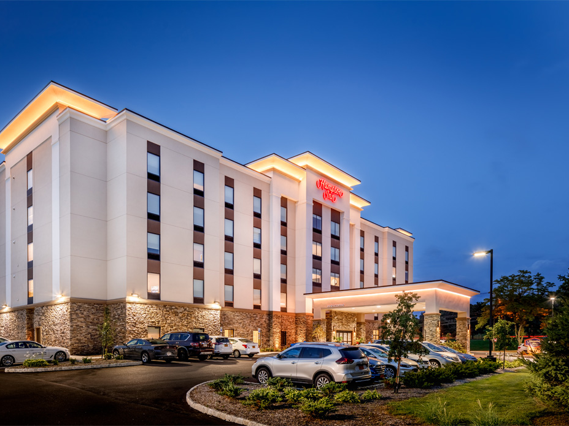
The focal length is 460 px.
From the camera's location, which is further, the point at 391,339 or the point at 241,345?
the point at 241,345

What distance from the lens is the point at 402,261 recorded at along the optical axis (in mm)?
74036

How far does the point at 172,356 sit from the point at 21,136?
95.4 feet

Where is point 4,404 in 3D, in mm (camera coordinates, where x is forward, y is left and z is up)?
(12479, 7653, -5254)

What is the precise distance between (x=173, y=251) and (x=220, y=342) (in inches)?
396

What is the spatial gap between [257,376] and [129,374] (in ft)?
22.3

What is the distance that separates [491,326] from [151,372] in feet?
75.0

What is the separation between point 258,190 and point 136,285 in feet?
58.6

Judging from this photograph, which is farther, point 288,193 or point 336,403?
point 288,193

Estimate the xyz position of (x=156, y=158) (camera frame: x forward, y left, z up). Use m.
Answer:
(37.86, 10.65, 4.53)

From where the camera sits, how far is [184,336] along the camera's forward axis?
29383 millimetres

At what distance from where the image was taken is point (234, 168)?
45.8 meters

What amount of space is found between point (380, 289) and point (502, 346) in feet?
50.4

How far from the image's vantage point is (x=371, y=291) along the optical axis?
43.2 metres

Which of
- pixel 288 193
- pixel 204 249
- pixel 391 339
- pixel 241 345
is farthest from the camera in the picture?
pixel 288 193

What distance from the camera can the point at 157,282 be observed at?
1439 inches

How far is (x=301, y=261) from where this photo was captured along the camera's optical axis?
50622mm

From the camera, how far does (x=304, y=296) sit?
49.9 meters

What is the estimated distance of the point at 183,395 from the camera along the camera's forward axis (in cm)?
1452

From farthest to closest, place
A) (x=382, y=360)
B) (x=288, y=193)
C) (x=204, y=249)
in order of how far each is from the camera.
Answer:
(x=288, y=193) → (x=204, y=249) → (x=382, y=360)

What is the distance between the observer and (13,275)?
42.9 meters

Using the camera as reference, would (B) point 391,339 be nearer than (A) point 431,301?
Yes

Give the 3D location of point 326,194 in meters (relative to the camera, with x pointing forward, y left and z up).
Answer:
(54.34, -4.97, 2.19)
